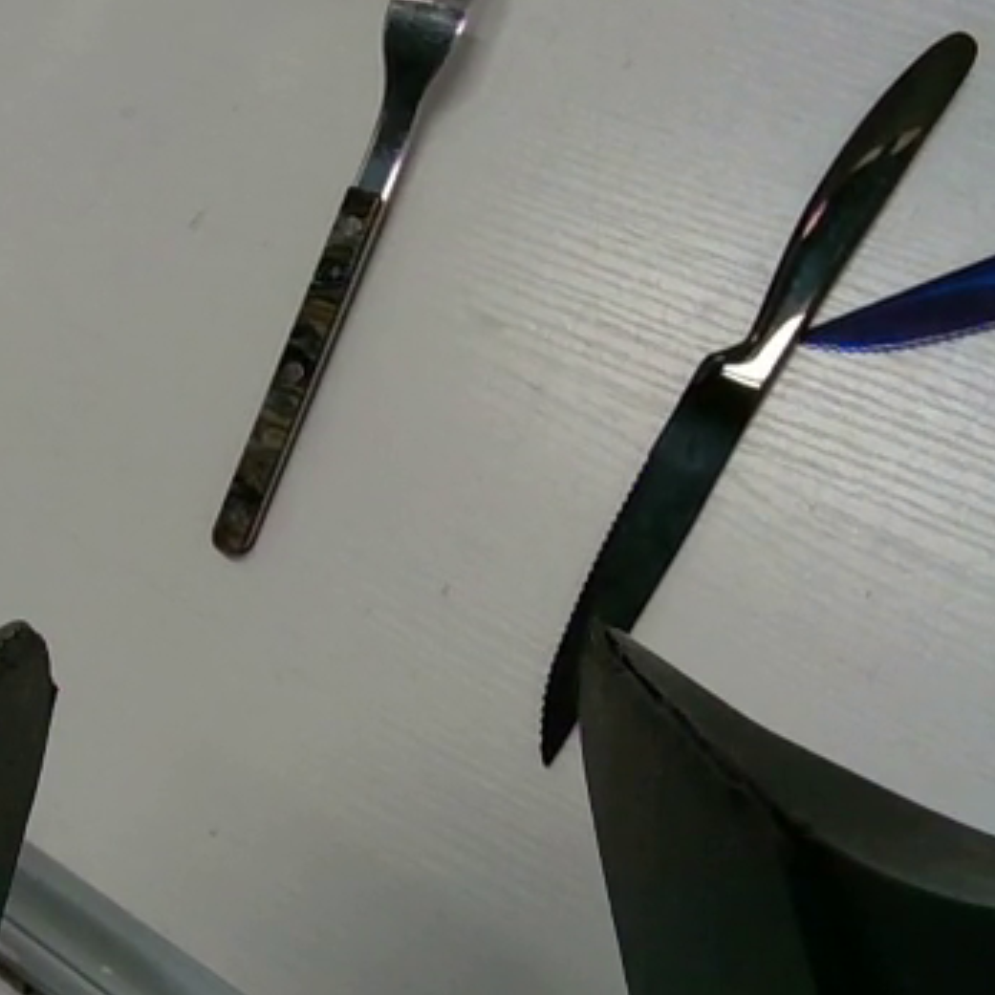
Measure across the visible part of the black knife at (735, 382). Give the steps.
Real span ≈ 20.1 cm
Edges: (544, 699), (941, 41)
Span in pixels = √((941 − 544)² + (699 − 41)²) = 768 px
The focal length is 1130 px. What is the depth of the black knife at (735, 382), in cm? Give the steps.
Distance = focal length × real span / span in pixels = 1130 × 20.1 / 768 = 29.6 cm
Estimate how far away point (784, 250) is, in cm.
30.0
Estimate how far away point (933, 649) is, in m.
0.279
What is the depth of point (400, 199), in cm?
33.8
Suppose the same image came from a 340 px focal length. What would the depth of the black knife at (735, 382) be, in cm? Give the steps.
Distance = focal length × real span / span in pixels = 340 × 20.1 / 768 = 8.9 cm
